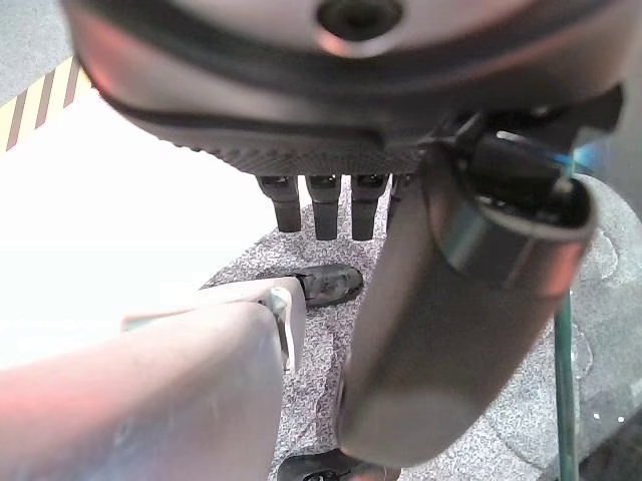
The distance from the camera to the spot at pixel 149,460 is 7.0 centimeters.
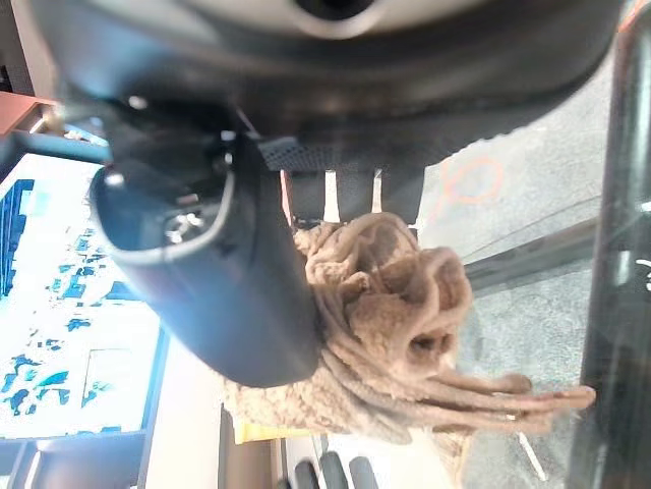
The distance from the camera to the spot at pixel 622,302 is 18.8 centimeters.
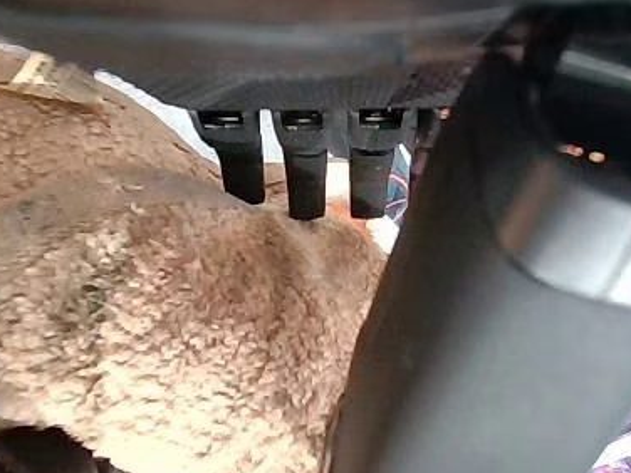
The distance from the camera to the spot at pixel 210,59 is 6.3 centimeters.
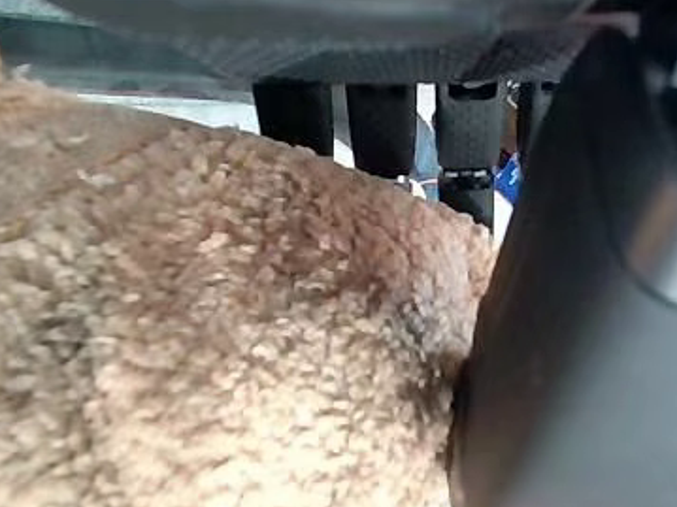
The distance from the camera to the spot at pixel 538,63 is 6.2 centimeters.
